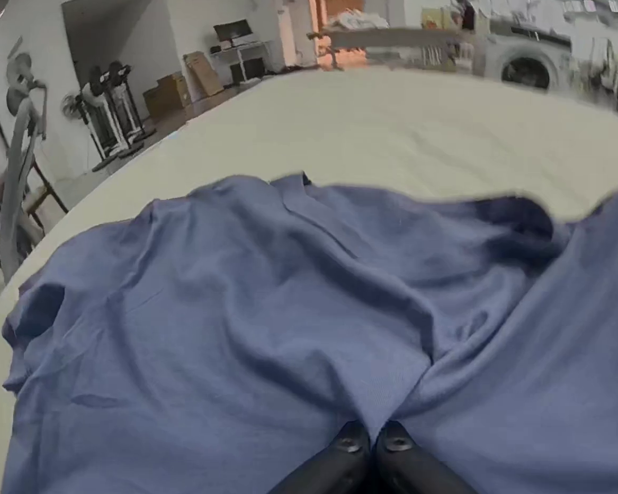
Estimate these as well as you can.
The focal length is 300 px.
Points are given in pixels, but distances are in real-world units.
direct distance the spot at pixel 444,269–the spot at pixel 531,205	11cm
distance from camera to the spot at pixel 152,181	46cm
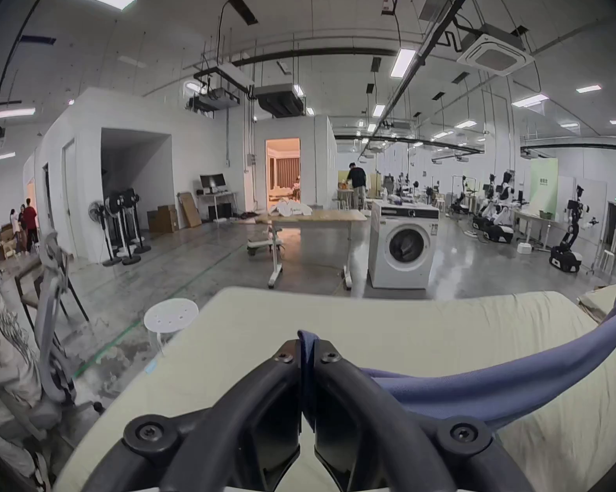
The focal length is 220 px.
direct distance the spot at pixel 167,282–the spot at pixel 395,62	515cm
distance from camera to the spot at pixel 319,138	628cm
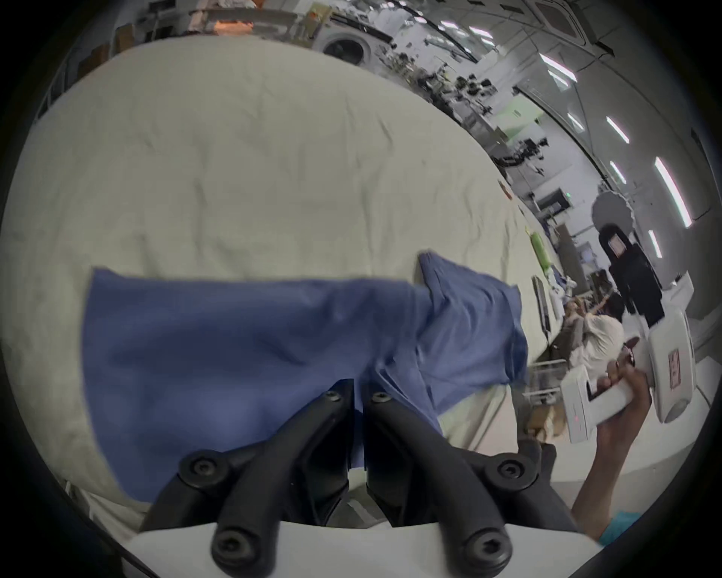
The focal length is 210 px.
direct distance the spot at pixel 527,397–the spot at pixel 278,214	236cm
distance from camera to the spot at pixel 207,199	13cm
